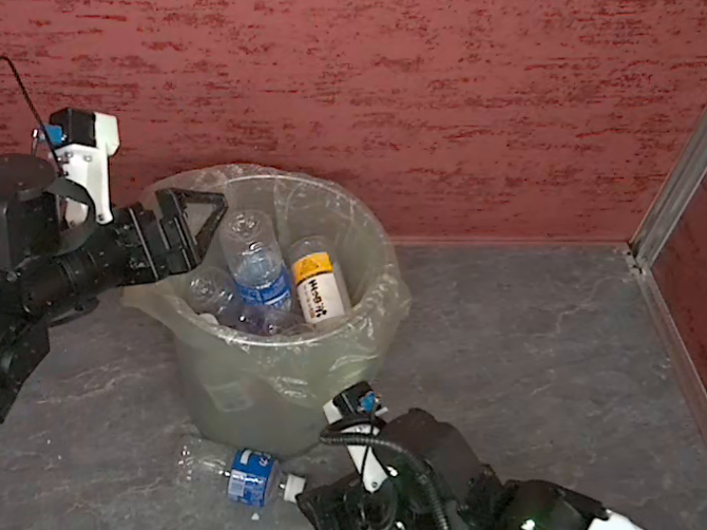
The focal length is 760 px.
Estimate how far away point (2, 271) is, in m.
0.513
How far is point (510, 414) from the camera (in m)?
1.044
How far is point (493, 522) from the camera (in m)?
0.594
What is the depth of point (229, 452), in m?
0.946
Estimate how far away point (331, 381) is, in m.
0.810
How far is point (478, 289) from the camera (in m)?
1.187
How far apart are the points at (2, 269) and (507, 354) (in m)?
0.812
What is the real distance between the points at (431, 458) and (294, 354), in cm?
22.1
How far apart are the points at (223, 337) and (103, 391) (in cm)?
36.4
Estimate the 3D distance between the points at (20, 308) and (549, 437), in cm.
76.9
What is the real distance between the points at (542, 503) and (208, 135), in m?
0.724
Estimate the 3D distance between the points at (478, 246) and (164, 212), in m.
0.791
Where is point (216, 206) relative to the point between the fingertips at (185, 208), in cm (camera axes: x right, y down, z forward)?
3.1, 0.4, -4.4
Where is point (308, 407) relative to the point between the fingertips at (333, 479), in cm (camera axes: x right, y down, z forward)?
-2.5, -7.4, 1.1
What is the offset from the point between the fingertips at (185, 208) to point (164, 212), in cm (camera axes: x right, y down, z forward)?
-0.9, 1.6, -9.0
